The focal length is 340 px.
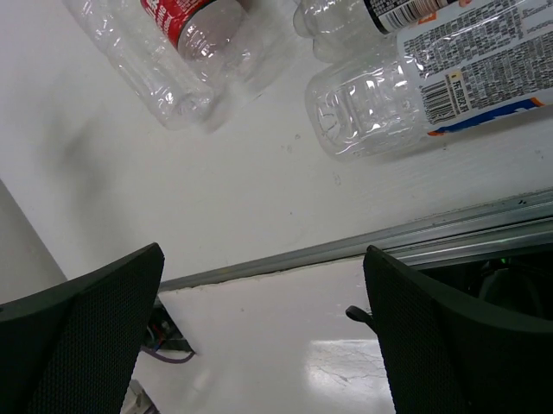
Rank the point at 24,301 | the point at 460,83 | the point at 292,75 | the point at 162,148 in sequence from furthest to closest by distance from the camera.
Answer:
1. the point at 162,148
2. the point at 292,75
3. the point at 460,83
4. the point at 24,301

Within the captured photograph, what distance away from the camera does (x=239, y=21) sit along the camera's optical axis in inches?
10.41

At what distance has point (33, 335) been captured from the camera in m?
0.071

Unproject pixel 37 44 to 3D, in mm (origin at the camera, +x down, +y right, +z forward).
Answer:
(-228, -324, 453)

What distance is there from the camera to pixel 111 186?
0.513 metres

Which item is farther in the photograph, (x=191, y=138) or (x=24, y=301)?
(x=191, y=138)

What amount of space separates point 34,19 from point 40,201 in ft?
1.283

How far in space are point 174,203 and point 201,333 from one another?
23.8 centimetres

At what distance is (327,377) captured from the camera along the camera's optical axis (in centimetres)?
42.9

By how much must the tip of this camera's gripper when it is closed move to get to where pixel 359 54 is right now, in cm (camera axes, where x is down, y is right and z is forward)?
(-11.0, 5.6, 5.0)

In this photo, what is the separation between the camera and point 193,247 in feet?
1.531

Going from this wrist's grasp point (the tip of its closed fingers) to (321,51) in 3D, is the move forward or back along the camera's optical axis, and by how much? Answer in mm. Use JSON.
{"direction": "forward", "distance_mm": 69}

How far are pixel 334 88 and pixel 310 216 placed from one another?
15.2 centimetres

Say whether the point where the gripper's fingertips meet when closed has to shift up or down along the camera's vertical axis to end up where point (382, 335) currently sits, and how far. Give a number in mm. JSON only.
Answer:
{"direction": "down", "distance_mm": 28}

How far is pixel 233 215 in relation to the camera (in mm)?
393

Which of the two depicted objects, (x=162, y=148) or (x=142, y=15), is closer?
(x=142, y=15)

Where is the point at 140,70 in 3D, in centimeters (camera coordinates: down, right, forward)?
(-15.7, -15.0, 37.0)

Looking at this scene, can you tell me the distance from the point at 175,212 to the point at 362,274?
259mm

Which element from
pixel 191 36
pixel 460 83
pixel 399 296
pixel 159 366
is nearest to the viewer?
pixel 399 296

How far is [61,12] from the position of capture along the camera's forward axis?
39.8 centimetres

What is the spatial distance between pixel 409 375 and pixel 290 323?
33.5 cm

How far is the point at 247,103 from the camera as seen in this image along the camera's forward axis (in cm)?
31.5

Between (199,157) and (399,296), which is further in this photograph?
(199,157)

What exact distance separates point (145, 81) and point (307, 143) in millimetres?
206

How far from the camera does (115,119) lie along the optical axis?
0.434 m

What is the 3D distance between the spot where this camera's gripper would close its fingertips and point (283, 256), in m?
0.233

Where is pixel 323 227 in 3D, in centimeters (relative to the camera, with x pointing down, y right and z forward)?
(1.5, 4.6, 33.2)
